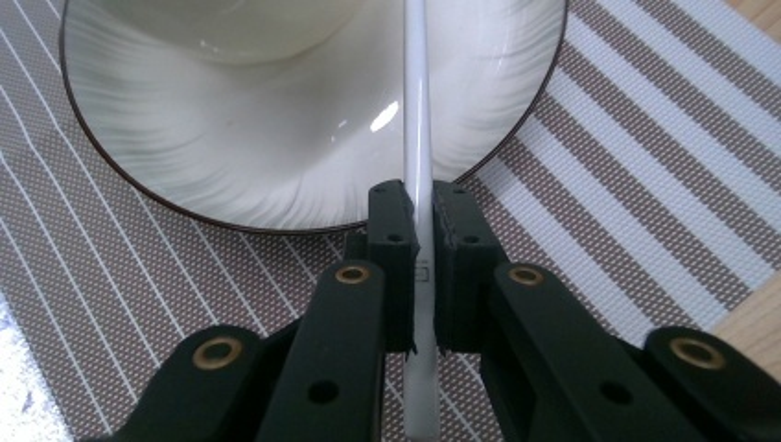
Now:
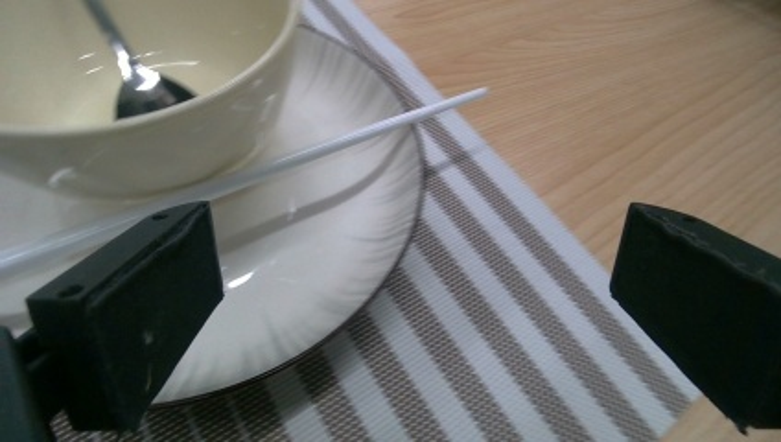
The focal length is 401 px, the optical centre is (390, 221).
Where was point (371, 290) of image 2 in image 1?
[532, 99]
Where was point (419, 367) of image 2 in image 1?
[573, 177]
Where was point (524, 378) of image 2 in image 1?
[684, 177]
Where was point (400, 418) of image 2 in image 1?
[561, 224]
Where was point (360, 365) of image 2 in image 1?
[514, 181]
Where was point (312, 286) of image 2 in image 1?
[459, 112]
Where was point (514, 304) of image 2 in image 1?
[670, 106]
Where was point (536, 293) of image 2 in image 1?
[695, 91]
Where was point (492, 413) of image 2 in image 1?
[653, 211]
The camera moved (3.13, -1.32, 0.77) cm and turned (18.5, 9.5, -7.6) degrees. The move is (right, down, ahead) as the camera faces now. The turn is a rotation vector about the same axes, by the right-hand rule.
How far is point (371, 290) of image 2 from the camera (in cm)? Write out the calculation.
Same point in image 1: (532, 99)
Lens distortion: small
Corrected for the turn = (532, 99) rotated by (-18.5, -9.5, 7.6) degrees = (462, 248)
Shift in x = 462 - 371 = 91 px
Pixels from centre = 462 - 390 = 72 px
Depth = (focal length · move right - pixels from centre · move ahead) / shift = (401 · 3.13 - 72 · 0.77) / 91 = (1255.13 - 55.44) / 91 = 1199.69 / 91 = 13.2 cm
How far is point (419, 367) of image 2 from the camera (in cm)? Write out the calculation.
Same point in image 1: (573, 177)
Lens distortion: small
Corrected for the turn = (573, 177) rotated by (-18.5, -9.5, 7.6) degrees = (496, 326)
Shift in x = 496 - 419 = 77 px
Pixels from centre = 496 - 390 = 106 px
Depth = (focal length · move right - pixels from centre · move ahead) / shift = (401 · 3.13 - 106 · 0.77) / 77 = (1255.13 - 81.62) / 77 = 1173.51 / 77 = 15.2 cm
